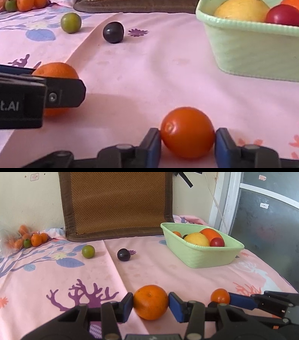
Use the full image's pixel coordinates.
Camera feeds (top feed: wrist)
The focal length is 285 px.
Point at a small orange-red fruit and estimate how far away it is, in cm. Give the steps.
Position in the image: (187, 130)
Endpoints: (187, 106), (187, 160)
Apparent size = 160 - 106 = 54 px
Actual size ≈ 2.7 cm
Depth = focal length · actual size / apparent size = 285 · 2.7 / 54 = 14.2 cm
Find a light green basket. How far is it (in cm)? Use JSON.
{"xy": [288, 60], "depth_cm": 21.7}
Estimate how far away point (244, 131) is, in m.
0.175
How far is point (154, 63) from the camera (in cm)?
25.8
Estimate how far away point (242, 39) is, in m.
0.212
